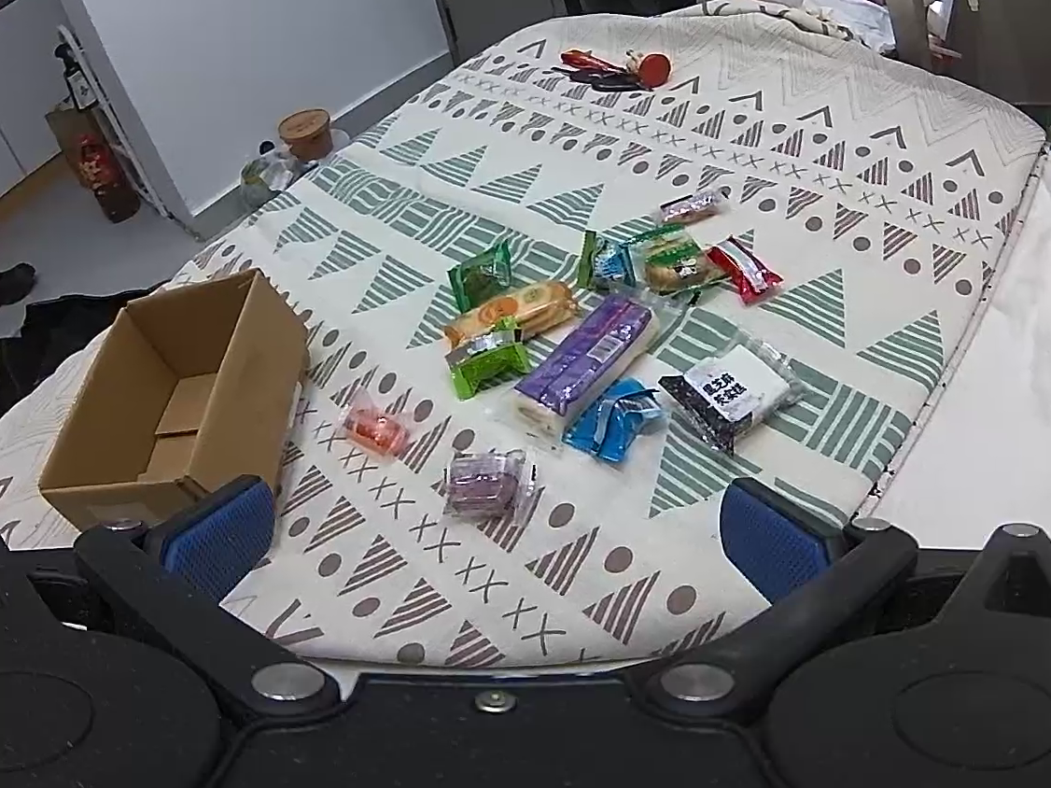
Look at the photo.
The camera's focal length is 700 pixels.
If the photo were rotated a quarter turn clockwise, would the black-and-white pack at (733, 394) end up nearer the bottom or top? bottom
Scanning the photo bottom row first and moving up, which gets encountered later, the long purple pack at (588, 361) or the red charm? the red charm
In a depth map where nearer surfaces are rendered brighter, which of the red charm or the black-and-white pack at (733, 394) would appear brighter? the black-and-white pack
